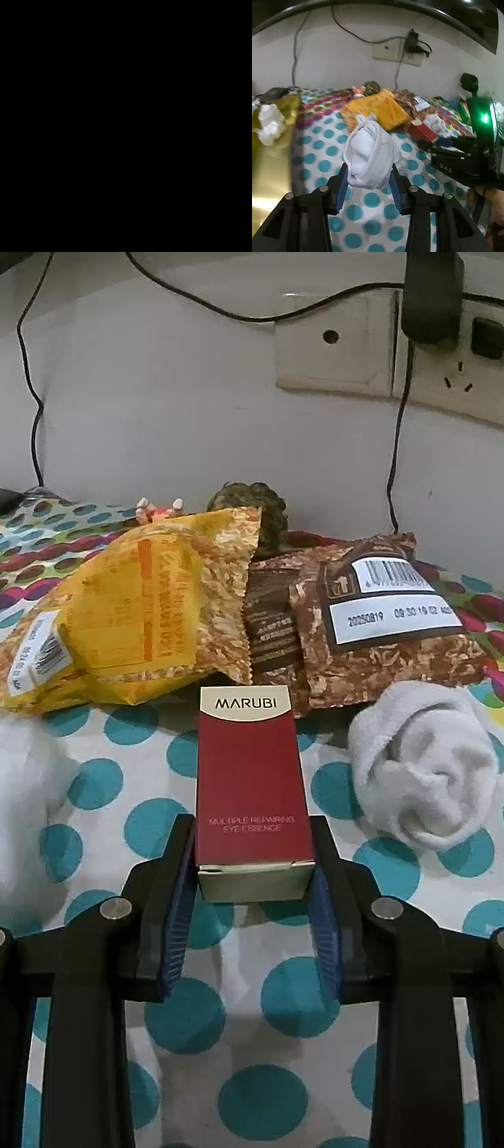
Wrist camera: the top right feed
> The rolled white sock @ column 370, row 155 or the dotted cloth @ column 316, row 153, farther from camera? Return JSON.
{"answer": "dotted cloth"}
> Pixel column 334, row 92 or pixel column 388, row 96, farther from camera? Return JSON.
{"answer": "pixel column 334, row 92"}
> Pixel column 390, row 210 or pixel column 372, row 74, farther from camera? Return JSON.
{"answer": "pixel column 372, row 74"}
> Pixel column 306, row 178 or pixel column 401, row 229, farther from camera? Return JSON.
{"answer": "pixel column 306, row 178"}
> Estimate depth: pixel column 350, row 217. (in mm) Return JSON.
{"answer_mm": 124}
> What's the length of the vector from the dotted cloth @ column 316, row 153 to the rolled white sock @ column 370, row 155? (in mm) Return JSON.
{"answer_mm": 151}
